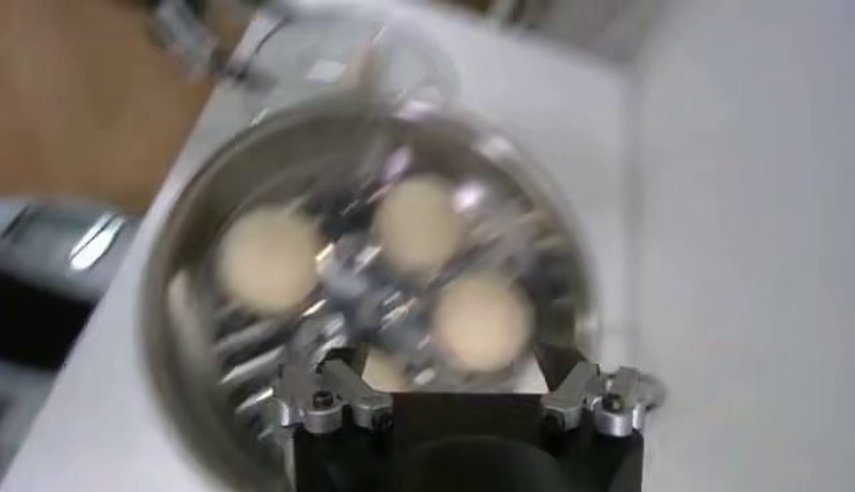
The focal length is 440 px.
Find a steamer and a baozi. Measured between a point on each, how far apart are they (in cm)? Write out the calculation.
Steamer: at (181, 253), depth ≈ 29.0 cm
Baozi: at (481, 321), depth ≈ 32.3 cm
Gap across the image ≈ 20.7 cm
Depth gap = 32.3 − 29.0 = 3.3 cm
Straight-line distance = √(gap across the image² + depth gap²) = √(20.7² + 3.3²) = 21.0 cm
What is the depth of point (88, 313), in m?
0.855
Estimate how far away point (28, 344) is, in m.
0.770
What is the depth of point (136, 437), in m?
0.408
